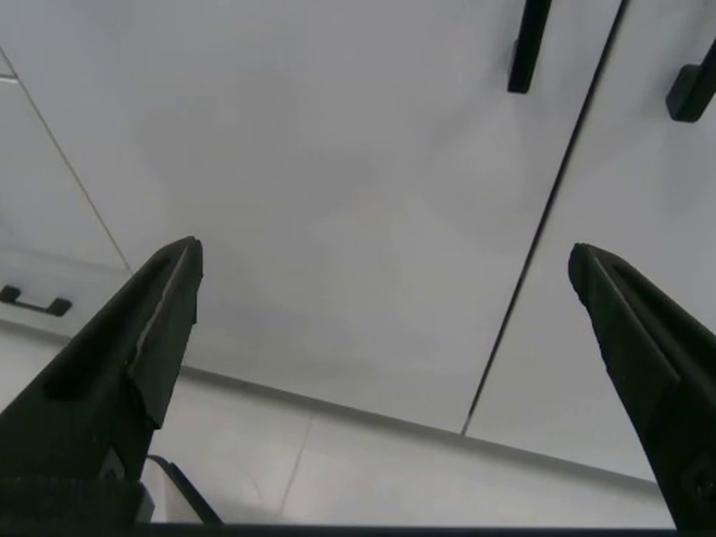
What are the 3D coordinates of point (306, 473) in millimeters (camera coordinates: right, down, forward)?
(-74, 293, 693)

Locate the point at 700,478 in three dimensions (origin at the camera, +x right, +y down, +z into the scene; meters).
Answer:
(0.056, 0.034, 0.079)

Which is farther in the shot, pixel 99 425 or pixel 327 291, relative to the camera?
pixel 327 291

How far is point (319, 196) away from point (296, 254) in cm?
8.1

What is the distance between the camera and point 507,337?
0.45m

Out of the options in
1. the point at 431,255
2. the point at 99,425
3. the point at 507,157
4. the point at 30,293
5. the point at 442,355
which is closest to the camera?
the point at 99,425

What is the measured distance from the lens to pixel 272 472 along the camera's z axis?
698 mm

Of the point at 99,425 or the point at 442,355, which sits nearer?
the point at 99,425

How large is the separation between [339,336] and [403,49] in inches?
12.70

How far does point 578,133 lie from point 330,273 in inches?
9.58

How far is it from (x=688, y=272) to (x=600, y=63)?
17.2 cm

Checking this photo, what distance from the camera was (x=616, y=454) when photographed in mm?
552

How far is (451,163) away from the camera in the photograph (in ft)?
1.08

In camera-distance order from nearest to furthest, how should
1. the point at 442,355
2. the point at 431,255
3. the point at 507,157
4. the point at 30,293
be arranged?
the point at 507,157 < the point at 431,255 < the point at 442,355 < the point at 30,293

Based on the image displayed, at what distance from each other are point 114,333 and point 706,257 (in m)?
0.37

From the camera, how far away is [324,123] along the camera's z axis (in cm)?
33.5

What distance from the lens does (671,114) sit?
25.5 cm

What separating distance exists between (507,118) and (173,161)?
0.27 m

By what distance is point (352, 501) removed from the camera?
669 mm

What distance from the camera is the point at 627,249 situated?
0.34m

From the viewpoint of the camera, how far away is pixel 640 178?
0.990 feet

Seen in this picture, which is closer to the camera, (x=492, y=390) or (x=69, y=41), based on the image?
(x=69, y=41)

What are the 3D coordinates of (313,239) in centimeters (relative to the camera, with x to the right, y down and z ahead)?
(-3.9, -2.6, 42.7)
